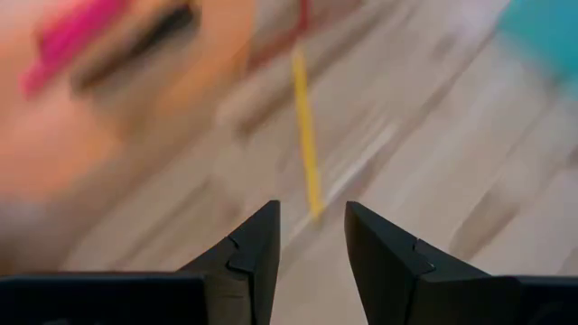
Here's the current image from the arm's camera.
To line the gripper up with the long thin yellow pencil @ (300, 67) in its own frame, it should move 0.1 inches left and 1.9 inches up.
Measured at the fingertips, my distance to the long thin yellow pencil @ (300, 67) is 8.4 inches.
